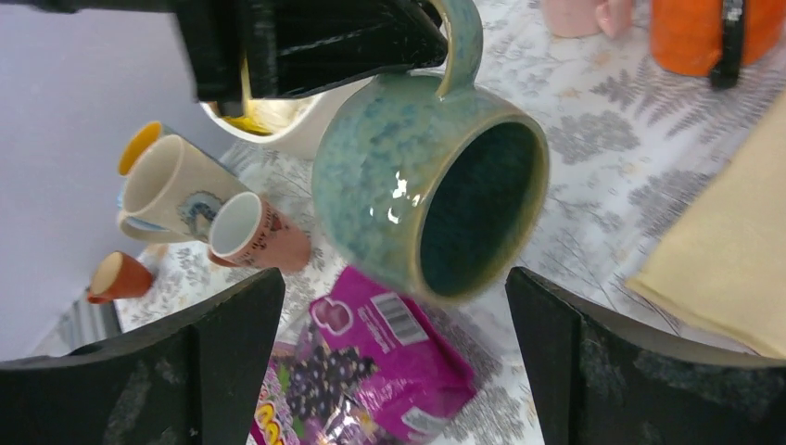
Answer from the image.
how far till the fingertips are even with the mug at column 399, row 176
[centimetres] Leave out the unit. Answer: 2.7
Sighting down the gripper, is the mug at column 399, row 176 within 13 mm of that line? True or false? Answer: False.
